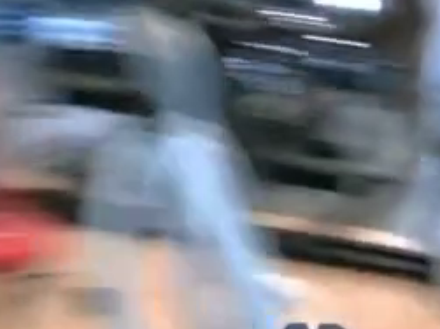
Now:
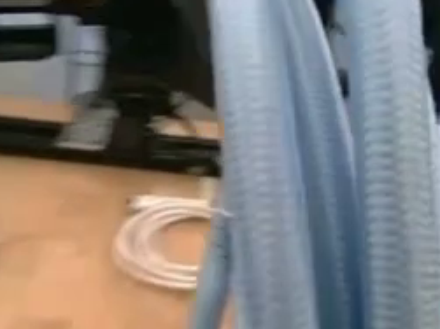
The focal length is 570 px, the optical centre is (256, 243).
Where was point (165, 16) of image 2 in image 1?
moved
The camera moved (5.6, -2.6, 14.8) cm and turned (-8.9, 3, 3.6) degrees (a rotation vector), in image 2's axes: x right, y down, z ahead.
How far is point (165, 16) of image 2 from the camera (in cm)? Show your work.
Match in image 1: it moved, so can't triangulate
Estimated depth ≈ 17.8 cm
